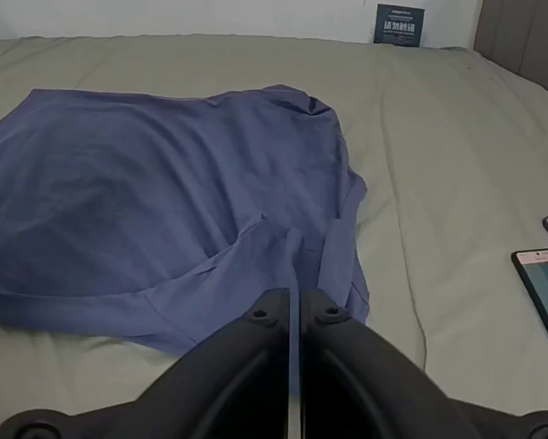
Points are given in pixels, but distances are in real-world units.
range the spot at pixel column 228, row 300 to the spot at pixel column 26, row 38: 1.285 m
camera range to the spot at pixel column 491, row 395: 0.271 m
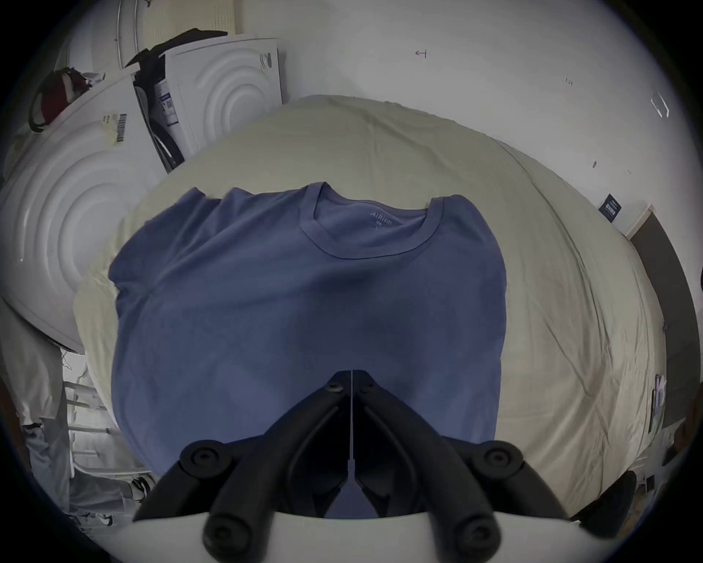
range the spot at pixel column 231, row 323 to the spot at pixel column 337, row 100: 0.822 m
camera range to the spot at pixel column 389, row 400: 0.076 m
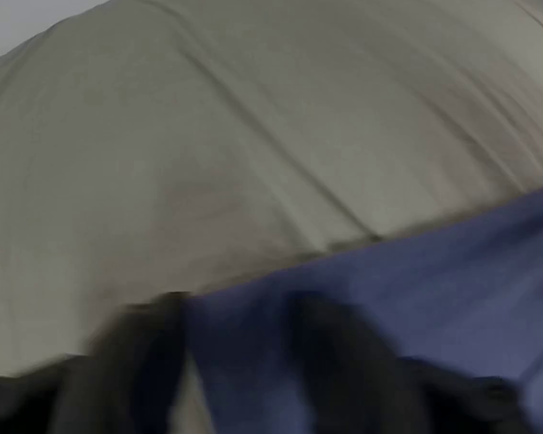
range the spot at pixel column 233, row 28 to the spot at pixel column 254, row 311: 0.262 m
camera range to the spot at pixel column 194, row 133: 0.167 m
